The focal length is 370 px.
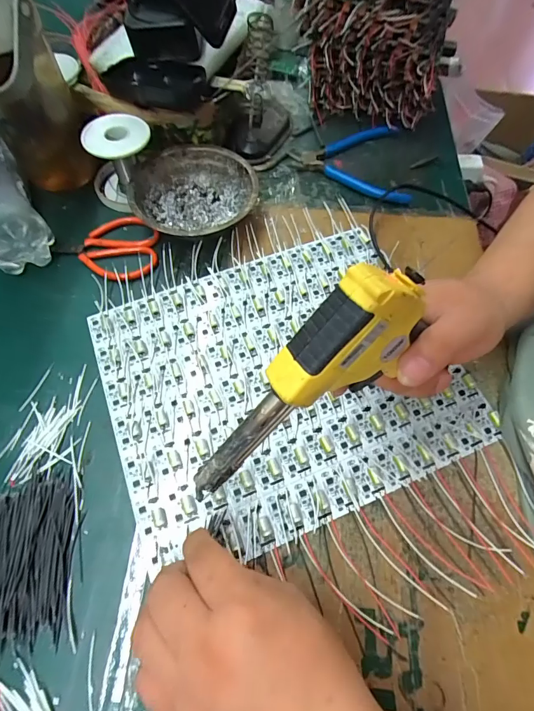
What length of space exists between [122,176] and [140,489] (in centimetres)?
32.3

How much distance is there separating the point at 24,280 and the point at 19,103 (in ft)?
0.528

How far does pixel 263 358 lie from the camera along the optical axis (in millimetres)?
329

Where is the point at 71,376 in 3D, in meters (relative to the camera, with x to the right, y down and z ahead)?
(-0.170, 0.018, 0.324)

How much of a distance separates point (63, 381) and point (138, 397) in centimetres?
7.0

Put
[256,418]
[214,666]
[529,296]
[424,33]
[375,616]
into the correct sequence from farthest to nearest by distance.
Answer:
[424,33] → [529,296] → [375,616] → [256,418] → [214,666]

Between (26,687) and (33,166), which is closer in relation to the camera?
(26,687)

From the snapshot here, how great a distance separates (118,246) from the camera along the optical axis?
1.251ft

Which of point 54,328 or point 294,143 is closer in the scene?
point 54,328

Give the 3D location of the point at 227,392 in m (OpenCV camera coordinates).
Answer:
(-0.033, 0.031, 0.315)

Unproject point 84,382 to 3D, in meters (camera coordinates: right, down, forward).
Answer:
(-0.157, 0.023, 0.322)

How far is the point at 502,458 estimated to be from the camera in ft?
0.964

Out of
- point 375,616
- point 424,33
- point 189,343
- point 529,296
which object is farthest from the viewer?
point 424,33

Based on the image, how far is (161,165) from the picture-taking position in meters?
0.402

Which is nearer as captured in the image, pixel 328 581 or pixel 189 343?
pixel 328 581

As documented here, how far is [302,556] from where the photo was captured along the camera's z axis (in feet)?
0.858

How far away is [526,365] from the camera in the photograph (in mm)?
293

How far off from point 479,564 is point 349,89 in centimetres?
52.1

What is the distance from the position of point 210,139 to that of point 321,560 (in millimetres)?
425

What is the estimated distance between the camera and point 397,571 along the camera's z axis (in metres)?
0.256

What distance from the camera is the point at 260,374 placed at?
31.9 cm

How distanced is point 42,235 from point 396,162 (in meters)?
0.409

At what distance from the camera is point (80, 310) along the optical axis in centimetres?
35.5
